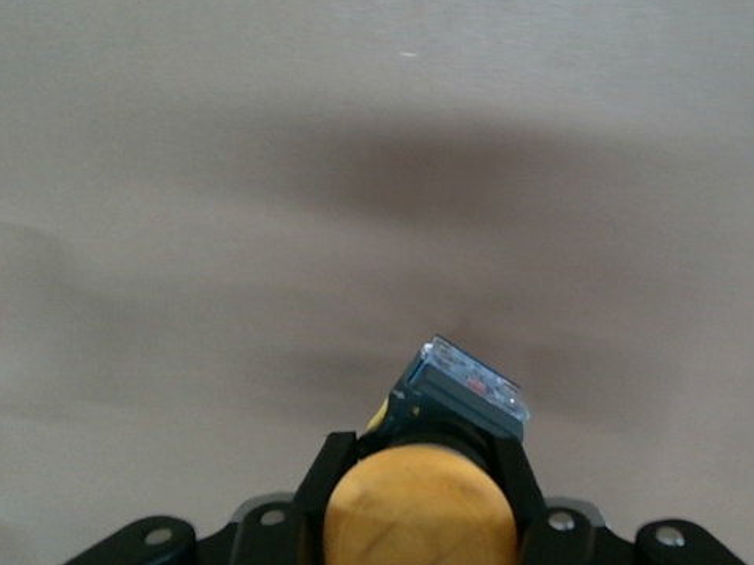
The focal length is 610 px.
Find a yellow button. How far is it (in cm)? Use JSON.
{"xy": [419, 532], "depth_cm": 11.6}
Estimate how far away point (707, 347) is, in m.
0.229
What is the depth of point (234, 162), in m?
0.213
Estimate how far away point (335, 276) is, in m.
0.223
